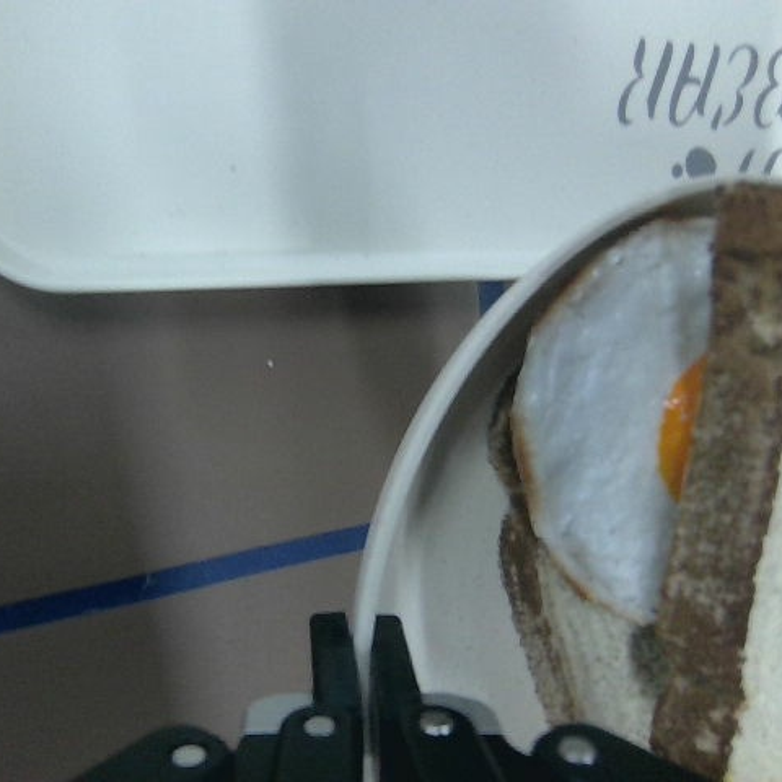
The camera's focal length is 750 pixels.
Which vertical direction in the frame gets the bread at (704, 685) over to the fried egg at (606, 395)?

up

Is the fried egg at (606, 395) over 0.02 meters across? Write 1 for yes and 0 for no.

1

